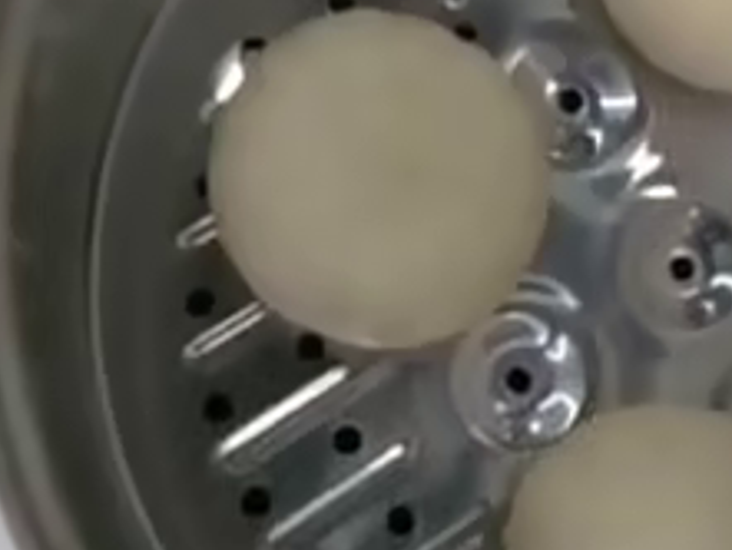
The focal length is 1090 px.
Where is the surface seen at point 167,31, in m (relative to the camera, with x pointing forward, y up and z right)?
(0.269, 0.056, -0.043)

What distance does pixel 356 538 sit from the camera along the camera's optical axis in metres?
0.259

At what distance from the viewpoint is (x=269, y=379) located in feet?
0.873

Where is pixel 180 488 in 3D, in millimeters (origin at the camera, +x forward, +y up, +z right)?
(256, -48, -40)

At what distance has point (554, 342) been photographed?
10.30 inches

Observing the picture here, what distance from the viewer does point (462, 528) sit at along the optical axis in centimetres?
25.9

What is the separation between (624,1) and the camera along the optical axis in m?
0.264

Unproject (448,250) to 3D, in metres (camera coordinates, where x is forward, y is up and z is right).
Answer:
(0.230, 0.005, 0.018)

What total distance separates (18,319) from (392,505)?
9.4cm

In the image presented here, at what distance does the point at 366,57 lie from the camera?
9.27 inches

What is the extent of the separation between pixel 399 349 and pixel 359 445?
1.19 inches

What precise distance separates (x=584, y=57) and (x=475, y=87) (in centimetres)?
5.3

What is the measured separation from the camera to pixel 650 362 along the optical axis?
0.261 m

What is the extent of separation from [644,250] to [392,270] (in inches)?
2.87

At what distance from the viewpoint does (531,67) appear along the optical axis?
10.90 inches

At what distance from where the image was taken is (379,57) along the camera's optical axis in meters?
0.235
